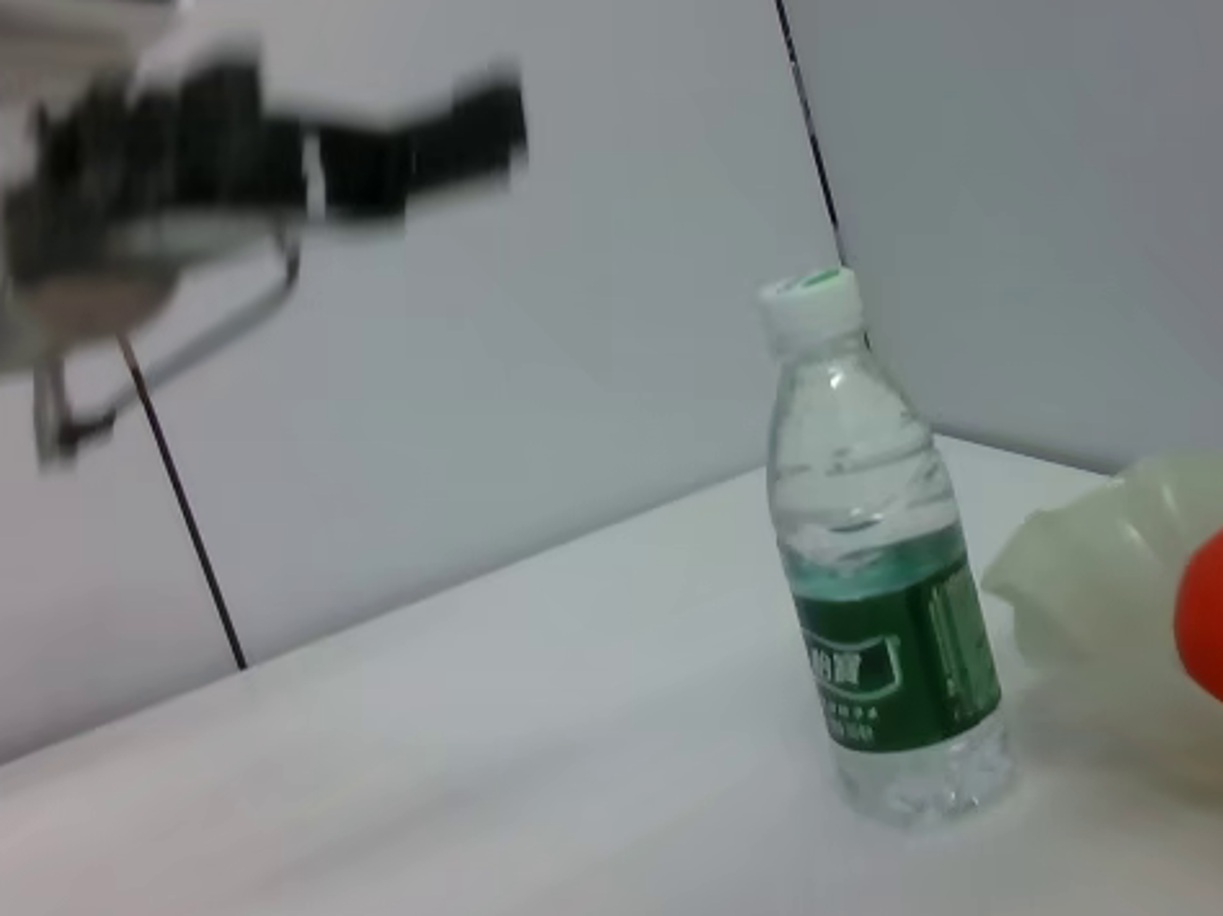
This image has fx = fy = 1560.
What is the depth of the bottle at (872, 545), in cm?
51.0
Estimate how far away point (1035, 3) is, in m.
0.723
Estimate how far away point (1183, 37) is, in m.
0.648
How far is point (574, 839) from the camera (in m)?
0.564
